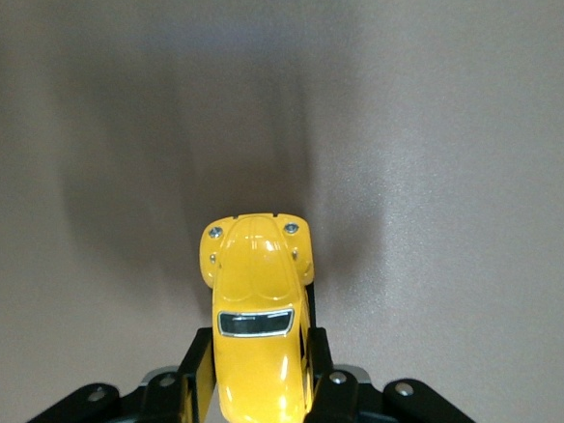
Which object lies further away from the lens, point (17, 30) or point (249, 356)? point (17, 30)
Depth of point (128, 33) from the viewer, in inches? 6.0 inches
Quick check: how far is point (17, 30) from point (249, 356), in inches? 6.3 inches
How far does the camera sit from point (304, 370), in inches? 5.5 inches
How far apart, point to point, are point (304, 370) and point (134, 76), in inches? 5.4 inches
